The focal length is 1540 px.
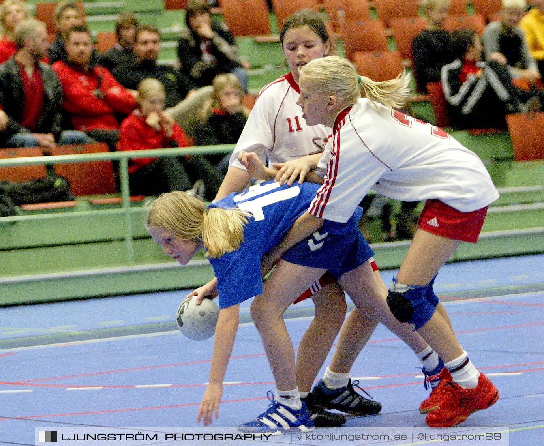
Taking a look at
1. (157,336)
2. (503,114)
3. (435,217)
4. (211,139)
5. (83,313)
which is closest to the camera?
(435,217)

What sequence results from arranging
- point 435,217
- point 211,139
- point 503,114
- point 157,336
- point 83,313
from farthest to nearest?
point 503,114
point 211,139
point 83,313
point 157,336
point 435,217

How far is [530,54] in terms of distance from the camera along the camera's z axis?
17825mm

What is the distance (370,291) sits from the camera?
6.24m

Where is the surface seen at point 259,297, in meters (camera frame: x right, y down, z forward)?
(-0.05, 0.28, 5.86)

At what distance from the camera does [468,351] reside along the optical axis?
324 inches

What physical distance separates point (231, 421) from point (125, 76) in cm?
888

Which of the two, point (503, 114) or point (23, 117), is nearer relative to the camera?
point (23, 117)

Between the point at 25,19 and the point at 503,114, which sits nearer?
the point at 25,19

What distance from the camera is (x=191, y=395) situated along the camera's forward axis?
23.1 ft

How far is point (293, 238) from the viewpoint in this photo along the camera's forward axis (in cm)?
590

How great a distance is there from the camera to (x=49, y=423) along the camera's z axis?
6218 mm

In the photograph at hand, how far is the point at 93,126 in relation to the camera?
14021mm

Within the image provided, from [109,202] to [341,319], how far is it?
690 cm

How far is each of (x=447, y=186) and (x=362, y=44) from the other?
40.0ft

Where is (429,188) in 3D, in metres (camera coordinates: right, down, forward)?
(0.59, -0.13, 5.75)

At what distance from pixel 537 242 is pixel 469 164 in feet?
32.3

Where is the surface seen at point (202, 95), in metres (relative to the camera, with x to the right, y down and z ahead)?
(-0.65, -1.19, 14.28)

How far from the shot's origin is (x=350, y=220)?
606 cm

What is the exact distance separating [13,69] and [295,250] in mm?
7565

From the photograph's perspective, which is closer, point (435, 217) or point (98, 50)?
point (435, 217)

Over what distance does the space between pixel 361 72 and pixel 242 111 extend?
115 inches

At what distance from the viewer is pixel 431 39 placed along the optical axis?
16543mm
